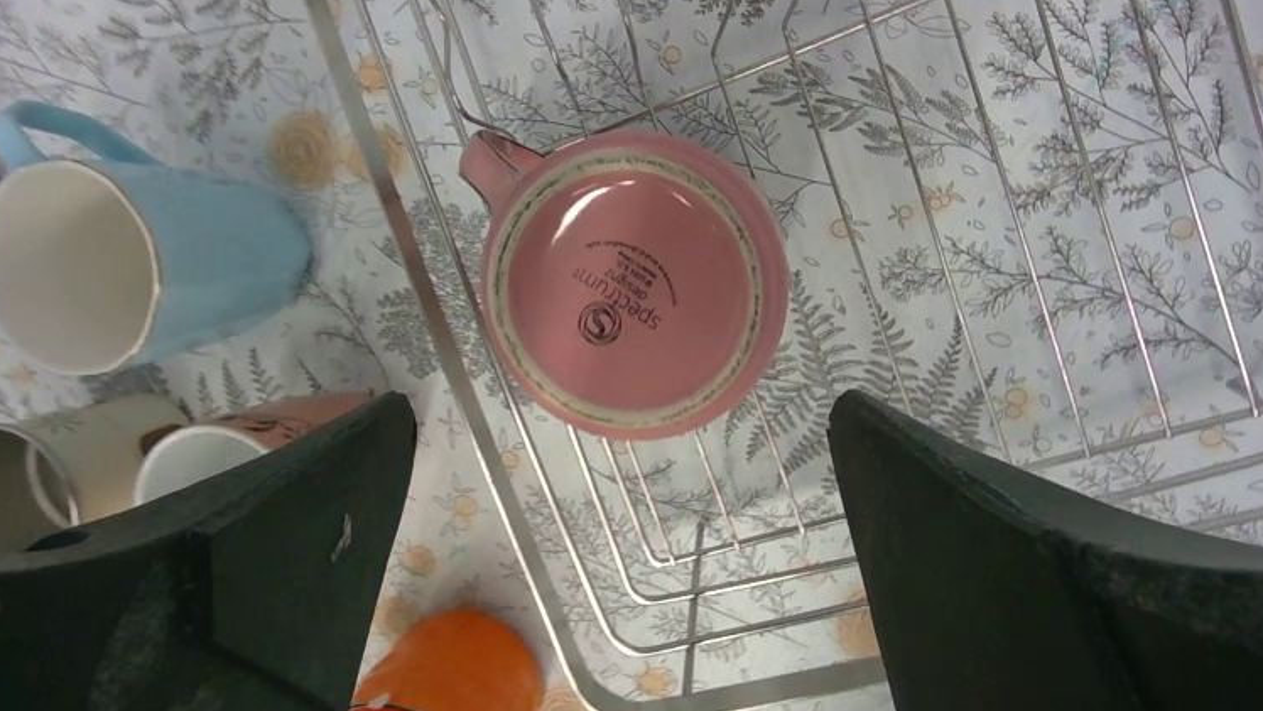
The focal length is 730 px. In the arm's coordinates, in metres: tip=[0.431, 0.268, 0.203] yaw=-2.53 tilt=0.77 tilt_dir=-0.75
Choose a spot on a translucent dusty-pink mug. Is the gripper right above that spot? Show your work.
Translucent dusty-pink mug: at (632, 284)
Spot straight below the gripper: (662, 361)
Offset right in the image ≈ -0.009 m
Offset up in the image ≈ 0.021 m
Image right, in the arm's axes = (cos(yaw), sin(yaw)) = (cos(-2.53), sin(-2.53)) = (-0.819, -0.574)
Image up, in the arm's axes = (-sin(yaw), cos(yaw)) = (0.574, -0.819)
Move = offset right × image right + offset up × image up = -0.009 × (-0.819, -0.574) + 0.021 × (0.574, -0.819) = (0.019, -0.012) m
New position = tip + move = (0.431, 0.268) + (0.019, -0.012) = (0.450, 0.256) m
Length of the move = √(0.019² + (-0.012)²) = 0.022 m
Lined up (within 0.02 m)? 0.022 ≥ 0.02, so no
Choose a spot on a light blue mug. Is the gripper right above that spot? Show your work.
Light blue mug: at (103, 260)
Spot straight below the gripper: (662, 361)
Offset right in the image ≈ -0.258 m
Offset up in the image ≈ 0.024 m
Image right, in the arm's axes = (cos(yaw), sin(yaw)) = (cos(-2.53), sin(-2.53)) = (-0.819, -0.574)
Image up, in the arm's axes = (-sin(yaw), cos(yaw)) = (0.574, -0.819)
Move = offset right × image right + offset up × image up = -0.258 × (-0.819, -0.574) + 0.024 × (0.574, -0.819) = (0.225, 0.128) m
New position = tip + move = (0.431, 0.268) + (0.225, 0.128) = (0.656, 0.396) m
Length of the move = √(0.225² + 0.128²) = 0.259 m
Lined up (within 0.02 m)? 0.259 ≥ 0.02, so no
